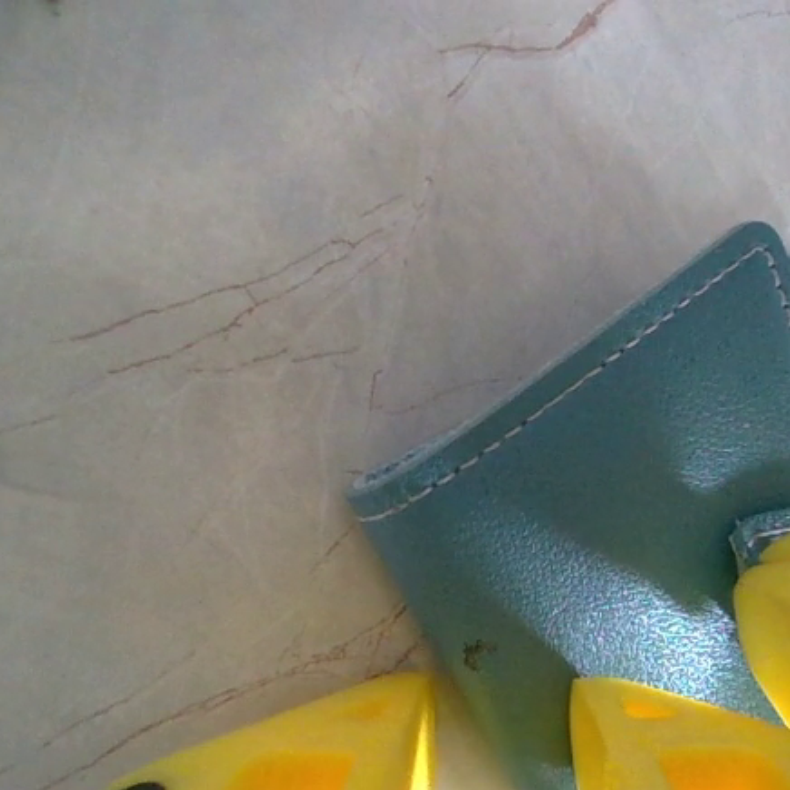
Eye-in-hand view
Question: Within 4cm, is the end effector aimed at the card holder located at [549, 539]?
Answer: yep

